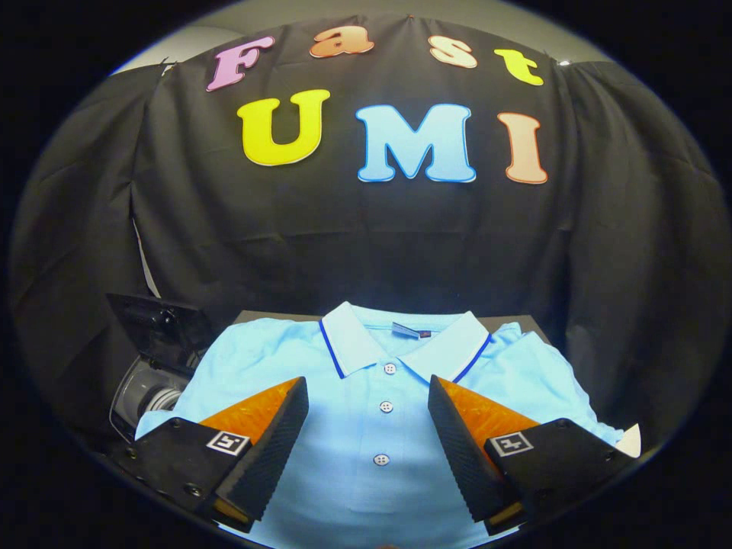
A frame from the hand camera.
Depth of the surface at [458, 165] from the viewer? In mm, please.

Approximately 646 millimetres

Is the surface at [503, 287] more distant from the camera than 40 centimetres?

Yes

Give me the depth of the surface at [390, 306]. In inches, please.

Approximately 35.3 inches

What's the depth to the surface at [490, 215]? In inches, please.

Approximately 27.5 inches

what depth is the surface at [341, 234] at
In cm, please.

Approximately 80.0 centimetres

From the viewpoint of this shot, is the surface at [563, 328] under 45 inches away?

Yes

